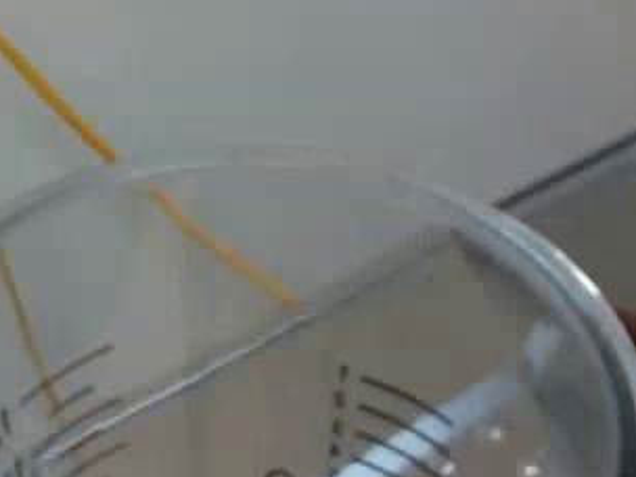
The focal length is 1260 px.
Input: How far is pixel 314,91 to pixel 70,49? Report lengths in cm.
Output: 23.5 cm
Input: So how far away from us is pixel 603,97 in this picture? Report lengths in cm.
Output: 130.5 cm
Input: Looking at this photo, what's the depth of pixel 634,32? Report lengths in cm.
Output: 129.5 cm
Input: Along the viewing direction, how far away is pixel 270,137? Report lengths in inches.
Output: 44.5 in
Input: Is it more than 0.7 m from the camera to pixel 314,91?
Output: Yes
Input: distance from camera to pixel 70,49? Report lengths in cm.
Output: 99.2 cm
